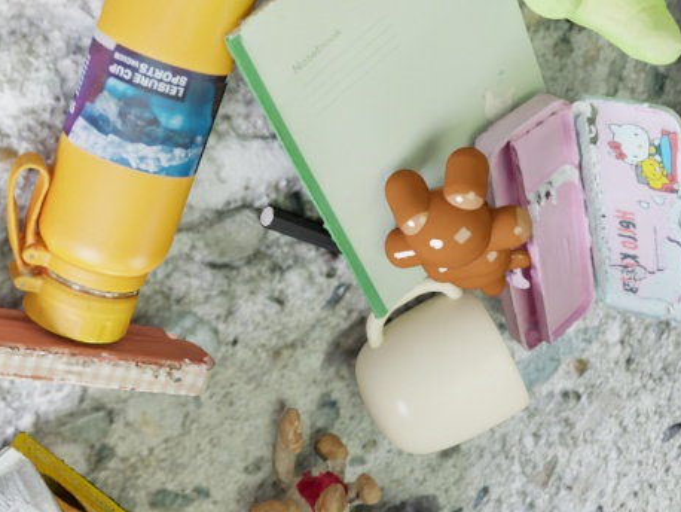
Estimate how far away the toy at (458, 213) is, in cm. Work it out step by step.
Endpoints: (465, 146), (465, 289)
True span ≈ 9.0 cm
Span in the image = 289 − 146 = 143 px
Focal length ≈ 1360 px
Distance = focal length × true span ÷ span in the image = 1360 × 9.0 ÷ 143 = 85.6 cm
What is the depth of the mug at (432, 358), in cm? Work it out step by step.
Endpoints: (419, 287), (490, 429)
True span ≈ 10.9 cm
Span in the image = √((490 − 419)² + (429 − 287)²) = 159 px
Distance = focal length × true span ÷ span in the image = 1360 × 10.9 ÷ 159 = 93.2 cm
